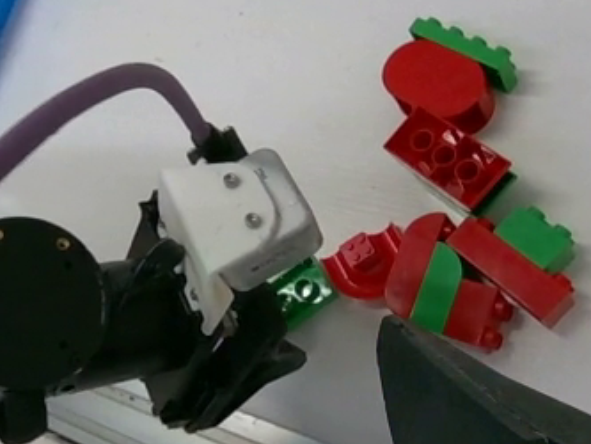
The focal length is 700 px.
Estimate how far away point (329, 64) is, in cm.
47.7
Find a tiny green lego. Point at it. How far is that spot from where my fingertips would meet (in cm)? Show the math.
Where the fingertips would meet: pixel (176, 331), depth: about 14.9 cm
Tiny green lego: pixel (497, 64), depth: about 38.2 cm
Ahead = object depth - fingertip depth = 38.2 - 14.9 = 23.3 cm
Right of the fingertips: about 16.8 cm
Down from the fingertips: about -11.7 cm
Straight-line distance = sqrt(ahead^2 + right^2 + down^2) = sqrt(23.3^2 + 16.8^2 + (-11.7)^2) = 31.0 cm
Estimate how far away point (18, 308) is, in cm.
21.9
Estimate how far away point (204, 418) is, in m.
0.344
